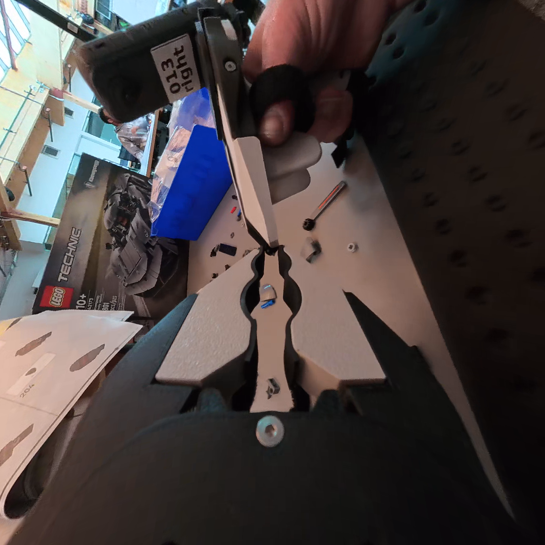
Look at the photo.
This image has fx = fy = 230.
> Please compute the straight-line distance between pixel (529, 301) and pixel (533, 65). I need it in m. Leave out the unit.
0.120
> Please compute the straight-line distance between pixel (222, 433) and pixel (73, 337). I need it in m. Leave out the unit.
0.400
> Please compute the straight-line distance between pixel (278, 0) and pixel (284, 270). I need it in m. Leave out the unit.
0.162
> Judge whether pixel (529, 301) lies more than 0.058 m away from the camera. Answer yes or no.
yes
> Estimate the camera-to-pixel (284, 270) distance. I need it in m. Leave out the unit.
0.118
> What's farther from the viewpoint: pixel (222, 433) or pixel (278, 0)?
pixel (278, 0)
